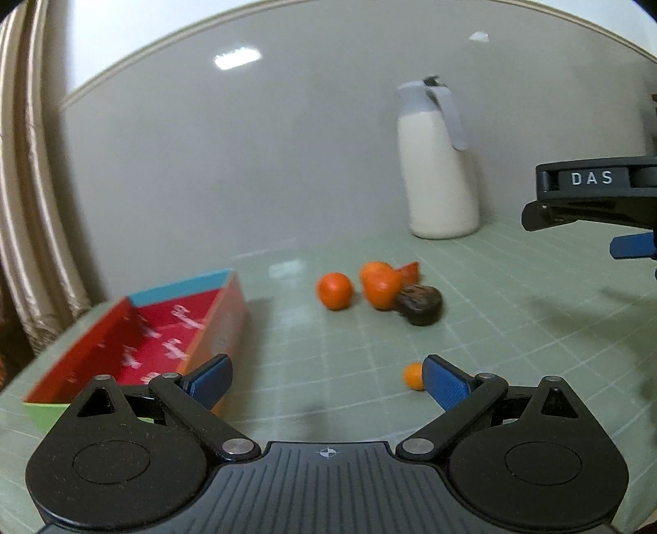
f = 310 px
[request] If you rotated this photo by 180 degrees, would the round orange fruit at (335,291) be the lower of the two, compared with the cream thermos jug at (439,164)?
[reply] no
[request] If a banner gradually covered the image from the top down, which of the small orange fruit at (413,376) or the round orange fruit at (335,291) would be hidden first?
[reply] the round orange fruit
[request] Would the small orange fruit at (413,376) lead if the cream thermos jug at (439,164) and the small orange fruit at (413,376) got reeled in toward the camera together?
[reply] yes
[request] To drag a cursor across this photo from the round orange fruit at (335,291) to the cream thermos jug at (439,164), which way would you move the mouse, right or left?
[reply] right
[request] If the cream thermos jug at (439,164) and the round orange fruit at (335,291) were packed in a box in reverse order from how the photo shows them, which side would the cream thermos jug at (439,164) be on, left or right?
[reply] left
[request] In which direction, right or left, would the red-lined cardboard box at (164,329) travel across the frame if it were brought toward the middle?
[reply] right
